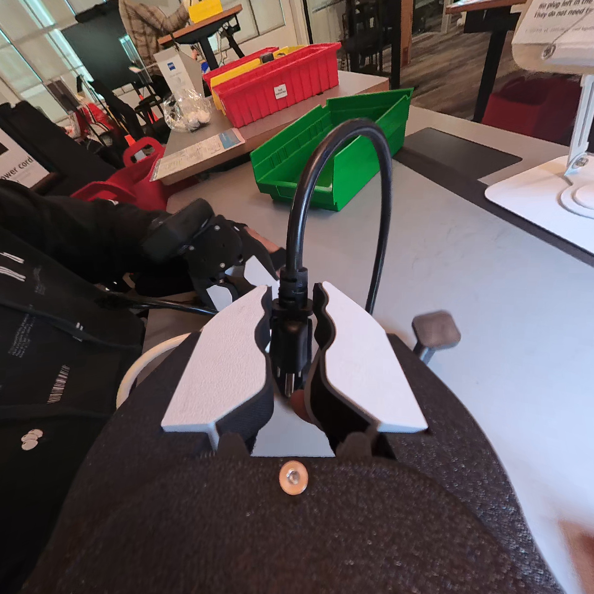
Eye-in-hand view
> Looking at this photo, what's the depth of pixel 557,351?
Roughly 23 cm
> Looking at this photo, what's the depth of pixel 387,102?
Roughly 53 cm
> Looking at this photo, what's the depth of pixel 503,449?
Roughly 20 cm
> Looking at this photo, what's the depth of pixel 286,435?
Roughly 25 cm
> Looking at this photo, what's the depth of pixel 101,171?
Roughly 106 cm
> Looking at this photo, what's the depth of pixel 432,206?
Roughly 41 cm
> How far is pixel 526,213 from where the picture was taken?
Roughly 34 cm
